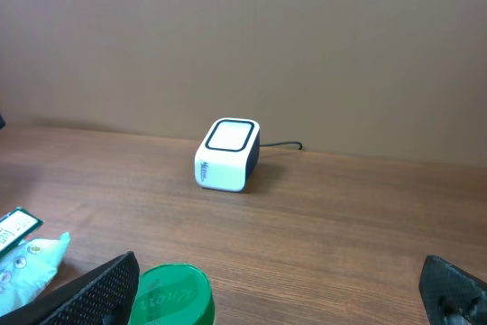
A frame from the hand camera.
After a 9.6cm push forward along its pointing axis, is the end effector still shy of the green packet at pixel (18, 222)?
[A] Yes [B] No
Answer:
[A] Yes
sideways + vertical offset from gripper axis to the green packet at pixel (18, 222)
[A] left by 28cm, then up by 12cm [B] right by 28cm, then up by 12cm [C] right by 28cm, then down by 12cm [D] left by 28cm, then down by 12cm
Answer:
[D] left by 28cm, then down by 12cm
